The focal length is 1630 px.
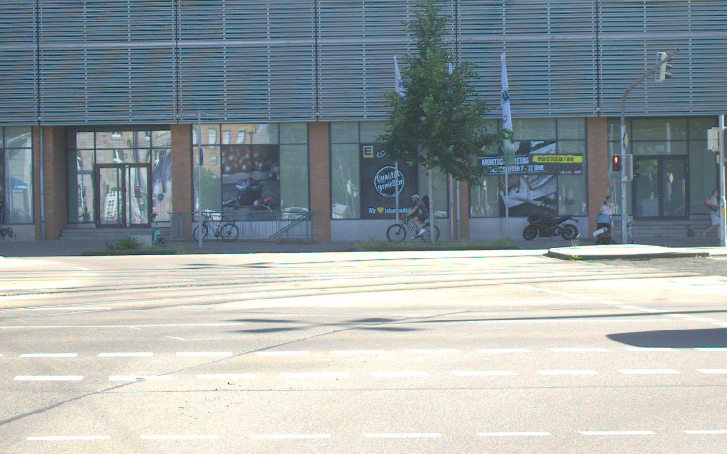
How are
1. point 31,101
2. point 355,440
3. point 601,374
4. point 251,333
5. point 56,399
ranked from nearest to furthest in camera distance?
point 355,440 → point 56,399 → point 601,374 → point 251,333 → point 31,101

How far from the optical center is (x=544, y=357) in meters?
14.7

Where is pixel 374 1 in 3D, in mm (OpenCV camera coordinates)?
(412, -8579, 62543)

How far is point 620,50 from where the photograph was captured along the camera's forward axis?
203 feet

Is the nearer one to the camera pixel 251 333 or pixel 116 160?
pixel 251 333

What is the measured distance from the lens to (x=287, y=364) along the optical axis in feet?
46.6

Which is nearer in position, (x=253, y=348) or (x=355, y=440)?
(x=355, y=440)

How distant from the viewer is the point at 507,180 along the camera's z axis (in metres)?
63.0

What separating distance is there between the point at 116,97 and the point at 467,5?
13953mm

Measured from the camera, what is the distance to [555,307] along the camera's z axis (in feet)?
67.6

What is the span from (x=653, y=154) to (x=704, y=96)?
12.4 ft

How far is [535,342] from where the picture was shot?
16156mm

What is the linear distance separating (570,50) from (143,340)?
4759cm

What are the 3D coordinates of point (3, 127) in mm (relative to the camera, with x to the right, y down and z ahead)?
(-14188, -3909, 64588)

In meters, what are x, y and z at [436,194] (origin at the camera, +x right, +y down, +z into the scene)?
(2.82, -1.26, 63.06)

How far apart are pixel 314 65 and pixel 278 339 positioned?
46.9 meters

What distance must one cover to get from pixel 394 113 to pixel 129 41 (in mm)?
10567

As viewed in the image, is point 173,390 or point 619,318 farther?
point 619,318

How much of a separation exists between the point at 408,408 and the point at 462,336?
16.1ft

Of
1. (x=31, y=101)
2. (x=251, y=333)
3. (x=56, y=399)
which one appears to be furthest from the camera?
(x=31, y=101)

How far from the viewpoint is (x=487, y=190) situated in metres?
62.9

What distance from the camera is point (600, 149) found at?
206 feet

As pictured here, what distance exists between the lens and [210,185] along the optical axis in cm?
6369
